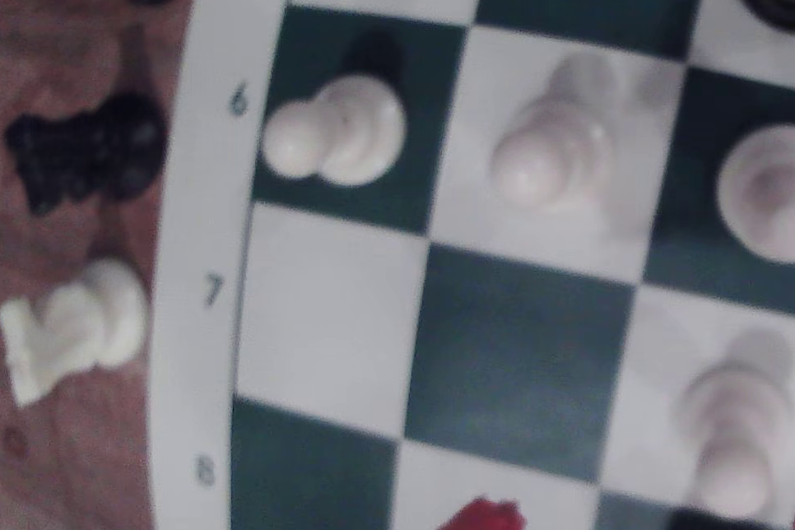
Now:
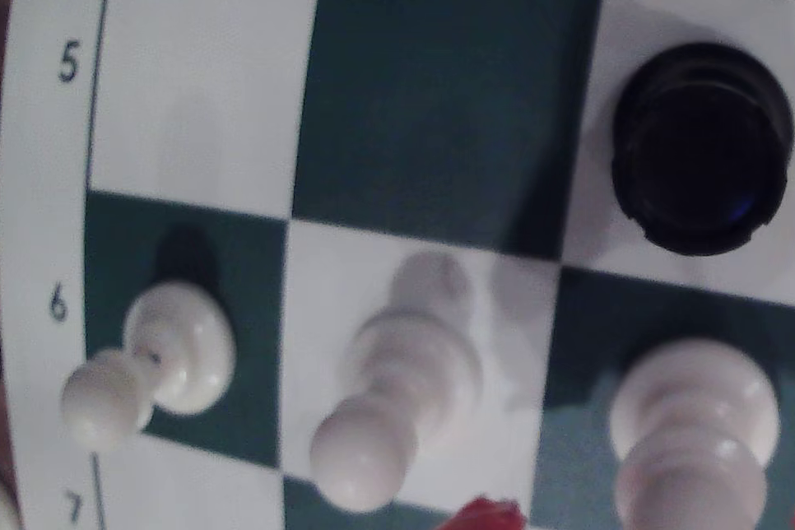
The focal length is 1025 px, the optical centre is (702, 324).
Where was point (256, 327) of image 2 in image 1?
[426, 114]
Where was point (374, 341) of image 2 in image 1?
[532, 116]
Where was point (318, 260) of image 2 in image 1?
[490, 58]
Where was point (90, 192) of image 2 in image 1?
[290, 6]
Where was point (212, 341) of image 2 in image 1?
[388, 120]
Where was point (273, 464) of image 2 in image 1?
[422, 232]
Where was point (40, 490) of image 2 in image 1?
[181, 275]
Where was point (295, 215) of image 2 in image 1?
[477, 22]
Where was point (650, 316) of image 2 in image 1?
[754, 106]
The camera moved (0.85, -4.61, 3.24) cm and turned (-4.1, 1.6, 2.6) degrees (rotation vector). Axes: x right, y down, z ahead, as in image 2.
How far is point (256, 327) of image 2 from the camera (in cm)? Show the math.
Match in image 1: (426, 114)
Lens distortion: too large to triangulate
Depth by eye ≈ 12.9 cm
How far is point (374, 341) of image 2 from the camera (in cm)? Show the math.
Match in image 1: (532, 116)
Lens distortion: too large to triangulate
Depth by eye ≈ 12.3 cm
